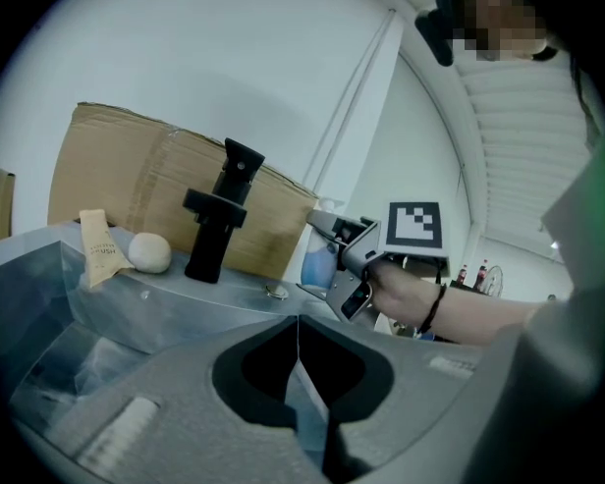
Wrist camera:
- does the spot at (304, 141) sit further than 27 in away from the lens
(yes/no)
- No
- What's the distance to the spot at (167, 222) from the camera position?
- 7.9 in
- How far is the spot at (312, 303) from where the picture was taken?
- 10.5 in
- What is the depth value of the spot at (266, 208)?
- 10.6 in
